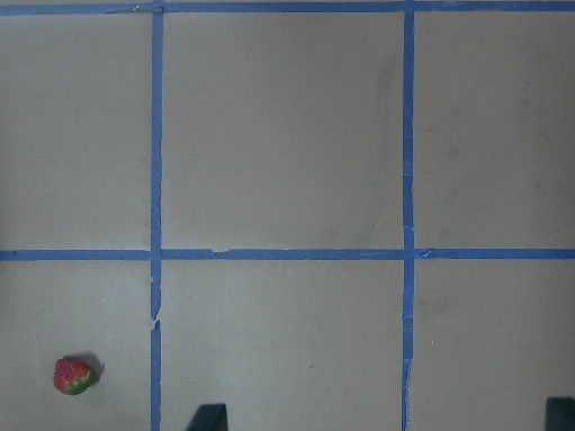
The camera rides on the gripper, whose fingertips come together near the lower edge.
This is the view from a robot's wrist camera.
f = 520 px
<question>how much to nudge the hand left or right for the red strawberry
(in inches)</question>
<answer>left 10.5</answer>
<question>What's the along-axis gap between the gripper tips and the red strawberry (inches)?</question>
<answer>12.3</answer>
